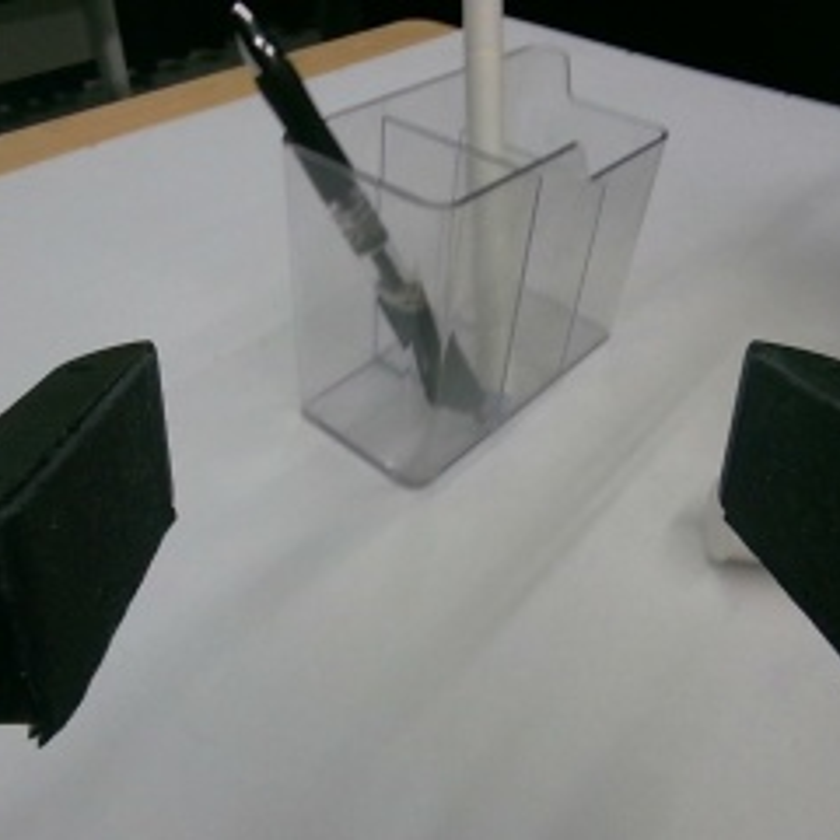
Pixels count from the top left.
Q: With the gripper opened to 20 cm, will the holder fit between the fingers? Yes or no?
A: yes
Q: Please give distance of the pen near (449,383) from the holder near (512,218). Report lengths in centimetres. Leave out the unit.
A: 5.1
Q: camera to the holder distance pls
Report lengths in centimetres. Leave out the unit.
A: 20.7
